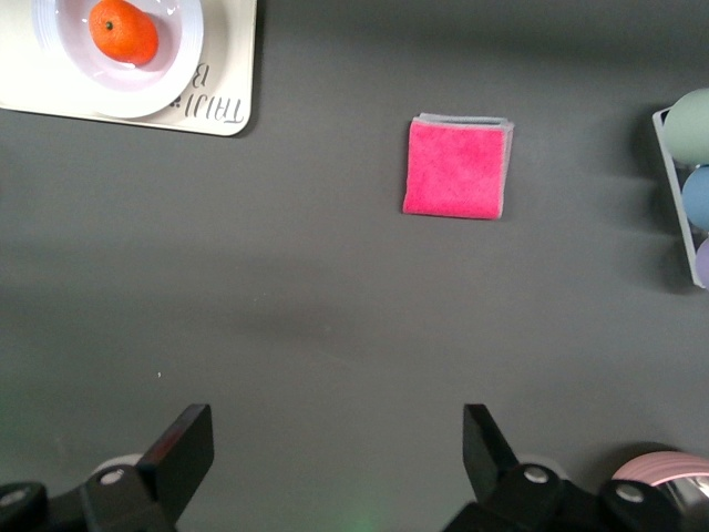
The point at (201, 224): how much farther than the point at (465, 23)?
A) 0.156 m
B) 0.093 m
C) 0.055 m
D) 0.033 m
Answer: B)
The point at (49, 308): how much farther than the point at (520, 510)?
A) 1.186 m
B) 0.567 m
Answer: B)
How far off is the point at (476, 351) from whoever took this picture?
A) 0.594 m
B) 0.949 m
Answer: A)
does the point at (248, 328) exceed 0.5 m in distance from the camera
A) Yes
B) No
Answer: A)
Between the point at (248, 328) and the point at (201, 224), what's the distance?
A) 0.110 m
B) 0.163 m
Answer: B)
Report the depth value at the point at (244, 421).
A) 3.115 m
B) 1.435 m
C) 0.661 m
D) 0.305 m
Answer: C)
